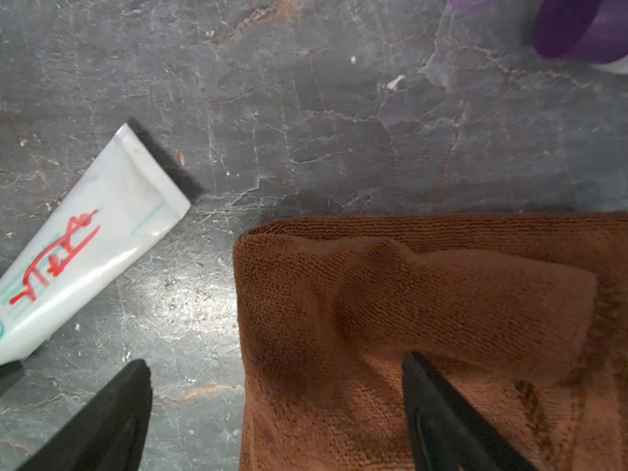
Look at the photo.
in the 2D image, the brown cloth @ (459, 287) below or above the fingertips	above
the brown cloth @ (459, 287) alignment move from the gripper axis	6.2 cm to the right, 2.0 cm up
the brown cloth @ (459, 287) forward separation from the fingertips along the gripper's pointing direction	2.1 cm
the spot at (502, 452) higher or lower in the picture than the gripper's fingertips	lower
